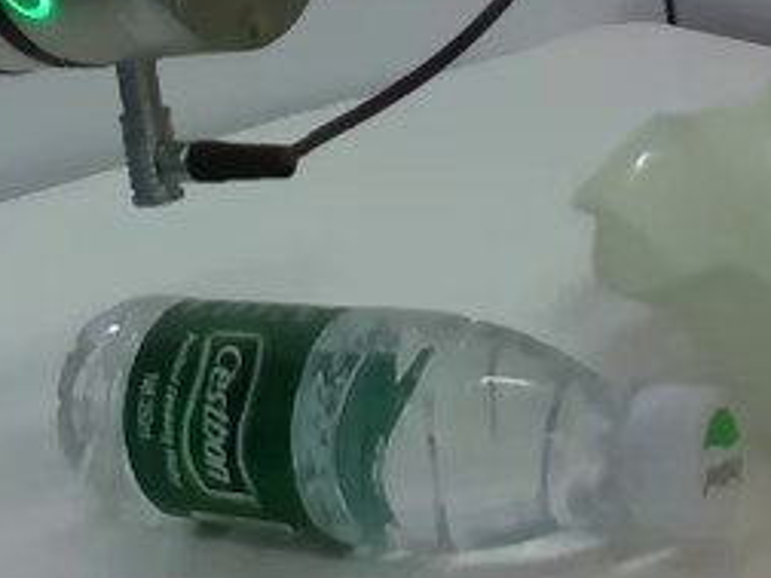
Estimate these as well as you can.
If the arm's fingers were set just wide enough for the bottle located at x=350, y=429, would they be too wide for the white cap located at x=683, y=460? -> Yes.
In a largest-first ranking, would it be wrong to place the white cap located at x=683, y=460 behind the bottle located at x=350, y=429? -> No.
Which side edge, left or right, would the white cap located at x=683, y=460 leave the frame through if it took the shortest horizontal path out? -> Right.
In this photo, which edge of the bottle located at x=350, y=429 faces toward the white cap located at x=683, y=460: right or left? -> Right.
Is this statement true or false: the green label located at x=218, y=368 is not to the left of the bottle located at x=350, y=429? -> False.
